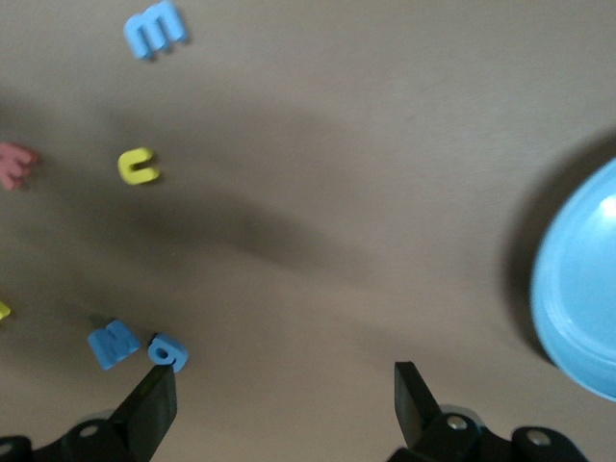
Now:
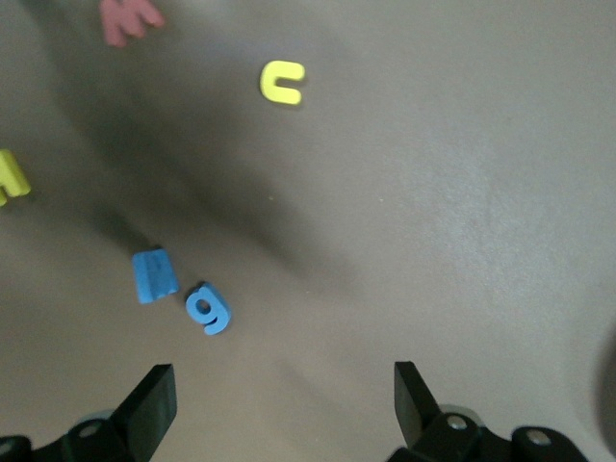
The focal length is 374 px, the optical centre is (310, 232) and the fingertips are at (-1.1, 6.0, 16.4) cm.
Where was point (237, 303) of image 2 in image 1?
[190, 341]
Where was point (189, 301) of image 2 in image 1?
[149, 351]
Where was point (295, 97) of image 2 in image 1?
[149, 175]
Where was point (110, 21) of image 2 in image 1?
[1, 173]
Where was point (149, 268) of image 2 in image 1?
[104, 340]
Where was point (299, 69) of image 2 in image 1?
[143, 152]
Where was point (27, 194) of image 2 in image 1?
[8, 315]
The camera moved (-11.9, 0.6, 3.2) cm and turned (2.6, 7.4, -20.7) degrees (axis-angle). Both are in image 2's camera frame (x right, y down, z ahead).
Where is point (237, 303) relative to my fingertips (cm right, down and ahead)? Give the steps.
Match in image 1: (190, 341)
Lens distortion: small
Without the rotation = (190, 341) rotated by (-2.6, -7.4, 20.7) degrees = (96, 304)
Parallax in x = 96 − 237 = -141 px
Pixels from centre = 96 − 310 = -214 px
Depth = (focal length × move right − pixels from centre × move ahead) ÷ parallax = (374 × (-11.9) − (-214) × 3.2) ÷ (-141) = (-4450.6 − (-684.8)) ÷ (-141) = -3765.8 ÷ (-141) = 26.7 cm
Right of the camera = (x − centre x) × depth ÷ focal length = (237 − 310) × 26.7 ÷ 374 = -5.2 cm
Down from the camera = (y − centre y) × depth ÷ focal length = (303 − 232) × 26.7 ÷ 374 = 5.1 cm
From the fingertips = (right, down, depth) − fingertips = (-5.2, 5.1, 26.7) − (-1.1, 6.0, 16.4) = (-4.1, -0.9, 10.3) cm
Between the fingers? no
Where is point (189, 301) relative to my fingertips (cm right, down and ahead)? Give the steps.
Match in image 1: (149, 351)
Lens distortion: small
Without the rotation = (149, 351) rotated by (-2.6, -7.4, 20.7) degrees = (48, 299)
Parallax in x = 48 − 189 = -141 px
Pixels from centre = 48 − 310 = -262 px
Depth = (focal length × move right − pixels from centre × move ahead) ÷ parallax = (374 × (-11.9) − (-262) × 3.2) ÷ (-141) = (-4450.6 − (-838.4)) ÷ (-141) = -3612.2 ÷ (-141) = 25.6 cm
Right of the camera = (x − centre x) × depth ÷ focal length = (189 − 310) × 25.6 ÷ 374 = -8.3 cm
Down from the camera = (y − centre y) × depth ÷ focal length = (301 − 232) × 25.6 ÷ 374 = 4.7 cm
From the fingertips = (right, down, depth) − fingertips = (-8.3, 4.7, 25.6) − (-1.1, 6.0, 16.4) = (-7.2, -1.3, 9.2) cm
Between the fingers? no
